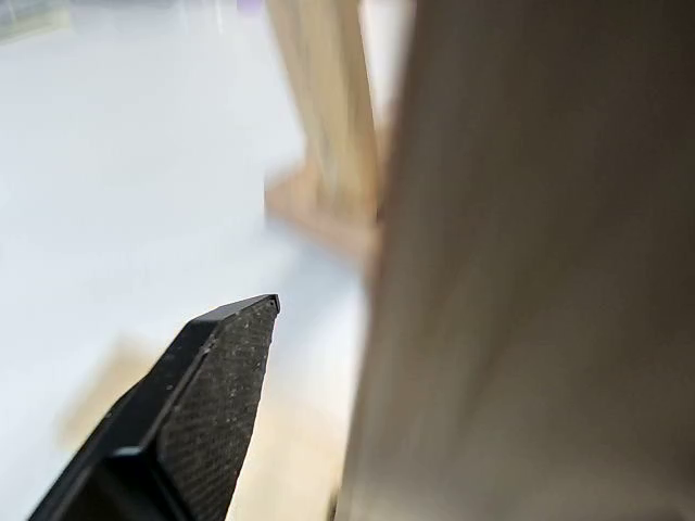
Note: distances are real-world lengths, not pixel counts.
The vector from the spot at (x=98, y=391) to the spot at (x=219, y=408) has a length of 4.8 in.
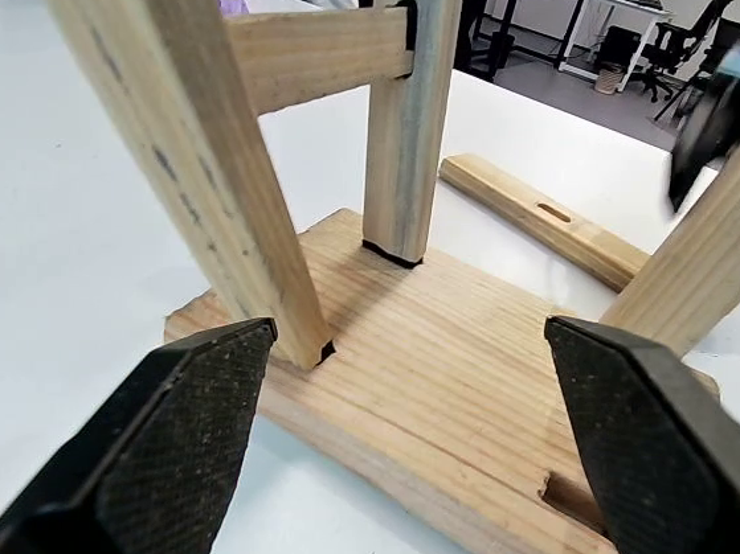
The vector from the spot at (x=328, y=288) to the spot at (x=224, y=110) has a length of 4.7 in.
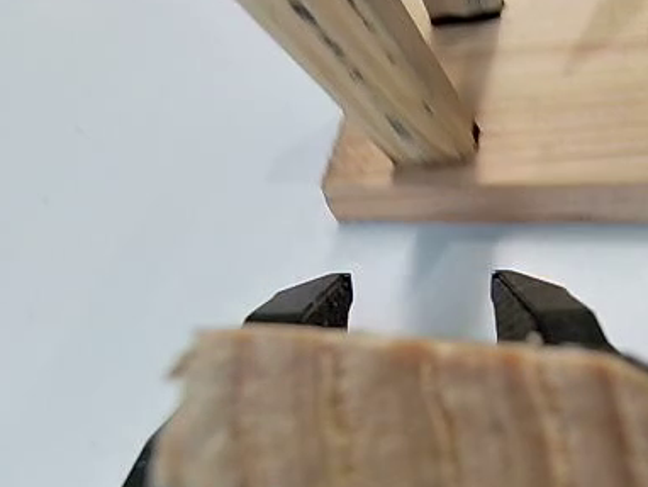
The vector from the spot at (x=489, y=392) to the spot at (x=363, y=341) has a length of 0.6 in.
